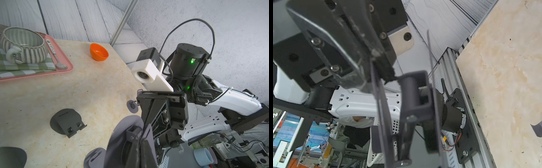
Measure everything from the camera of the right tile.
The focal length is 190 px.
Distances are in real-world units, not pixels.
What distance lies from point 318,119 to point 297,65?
12.23 inches

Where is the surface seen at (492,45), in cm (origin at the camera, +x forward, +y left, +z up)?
(45.0, -22.3, 9.2)

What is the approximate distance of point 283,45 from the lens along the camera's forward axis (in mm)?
137

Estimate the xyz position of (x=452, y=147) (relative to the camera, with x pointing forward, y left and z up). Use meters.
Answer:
(0.485, -0.118, -0.153)

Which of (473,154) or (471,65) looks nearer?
(473,154)

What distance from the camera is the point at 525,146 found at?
306 mm

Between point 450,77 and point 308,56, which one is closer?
point 308,56

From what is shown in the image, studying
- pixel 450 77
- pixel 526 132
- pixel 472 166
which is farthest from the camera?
pixel 450 77

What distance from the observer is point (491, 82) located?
42.2 centimetres

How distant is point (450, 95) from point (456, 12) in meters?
0.27

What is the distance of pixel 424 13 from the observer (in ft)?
2.01

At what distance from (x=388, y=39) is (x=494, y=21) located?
0.43 metres

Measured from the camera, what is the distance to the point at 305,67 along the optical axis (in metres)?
0.15

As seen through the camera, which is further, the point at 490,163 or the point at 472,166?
the point at 472,166

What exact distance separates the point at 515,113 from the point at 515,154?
7.2 cm

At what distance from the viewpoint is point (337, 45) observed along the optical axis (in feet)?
0.33

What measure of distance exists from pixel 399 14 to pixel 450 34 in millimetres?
536

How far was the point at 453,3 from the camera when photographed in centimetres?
58.2

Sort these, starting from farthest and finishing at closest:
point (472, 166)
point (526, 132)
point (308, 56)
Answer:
1. point (472, 166)
2. point (526, 132)
3. point (308, 56)

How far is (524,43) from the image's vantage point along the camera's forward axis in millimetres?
356

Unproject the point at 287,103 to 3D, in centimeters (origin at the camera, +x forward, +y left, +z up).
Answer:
(41.5, 21.8, -3.2)

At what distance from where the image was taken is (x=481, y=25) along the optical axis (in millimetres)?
519

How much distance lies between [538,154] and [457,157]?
0.20 m
